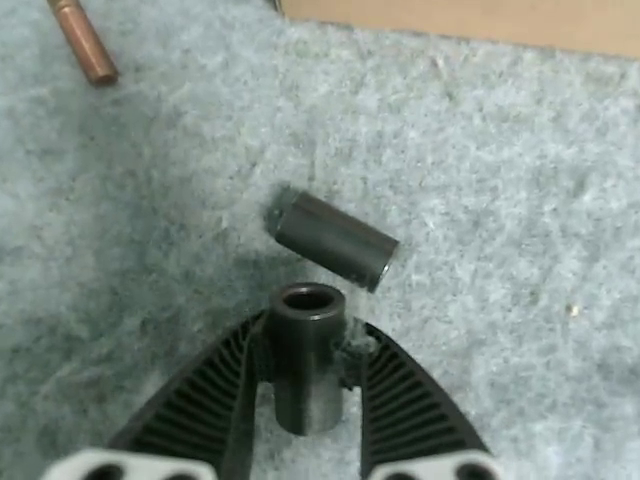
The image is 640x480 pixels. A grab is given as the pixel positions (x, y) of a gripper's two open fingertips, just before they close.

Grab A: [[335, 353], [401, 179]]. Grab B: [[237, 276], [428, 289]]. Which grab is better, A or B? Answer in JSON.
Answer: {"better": "A", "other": "slips"}

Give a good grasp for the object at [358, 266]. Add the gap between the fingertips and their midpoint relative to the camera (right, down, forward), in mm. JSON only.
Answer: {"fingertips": [[303, 303], [367, 191]], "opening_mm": 40, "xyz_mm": [2, 1, 136]}

